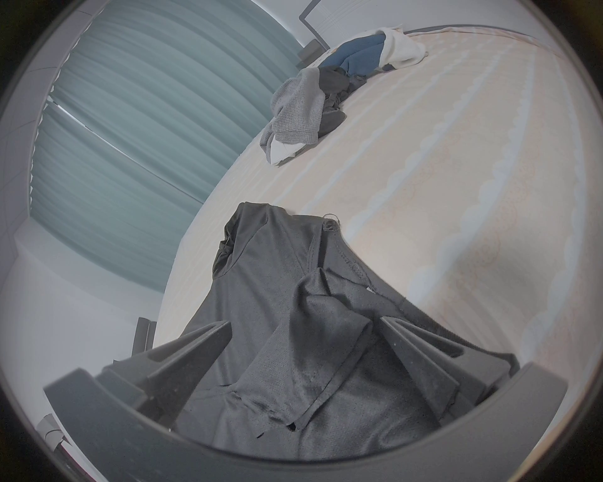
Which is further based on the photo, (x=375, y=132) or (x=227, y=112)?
(x=227, y=112)

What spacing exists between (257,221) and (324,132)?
207 mm

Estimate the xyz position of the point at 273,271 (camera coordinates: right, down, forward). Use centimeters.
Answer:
(-3.3, 3.6, 18.8)

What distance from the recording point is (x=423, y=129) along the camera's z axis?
0.136m

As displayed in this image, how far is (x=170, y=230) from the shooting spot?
4.771 ft

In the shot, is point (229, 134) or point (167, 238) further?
point (167, 238)

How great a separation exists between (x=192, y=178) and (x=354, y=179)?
5.257 ft

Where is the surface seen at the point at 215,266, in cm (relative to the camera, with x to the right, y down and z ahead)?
(-16.6, 4.8, 29.3)

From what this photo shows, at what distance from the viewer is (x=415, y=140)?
13.8 cm

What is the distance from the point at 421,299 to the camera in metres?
0.087

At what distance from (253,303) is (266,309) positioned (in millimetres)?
26

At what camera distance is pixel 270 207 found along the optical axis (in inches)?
9.54

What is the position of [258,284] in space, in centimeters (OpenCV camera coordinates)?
(-5.3, 5.4, 19.7)

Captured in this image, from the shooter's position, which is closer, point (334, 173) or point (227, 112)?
point (334, 173)

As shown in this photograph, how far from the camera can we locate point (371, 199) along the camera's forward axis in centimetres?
14.9

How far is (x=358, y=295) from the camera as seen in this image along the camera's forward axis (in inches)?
4.49

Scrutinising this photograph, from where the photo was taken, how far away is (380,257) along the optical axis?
0.120 metres

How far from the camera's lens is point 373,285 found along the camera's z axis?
0.113 metres

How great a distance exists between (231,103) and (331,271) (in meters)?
1.575

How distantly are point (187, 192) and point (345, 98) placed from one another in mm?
1565

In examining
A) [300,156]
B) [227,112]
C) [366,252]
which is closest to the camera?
[366,252]

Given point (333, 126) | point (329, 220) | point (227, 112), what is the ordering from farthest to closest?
1. point (227, 112)
2. point (333, 126)
3. point (329, 220)

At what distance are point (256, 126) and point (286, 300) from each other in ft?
5.055
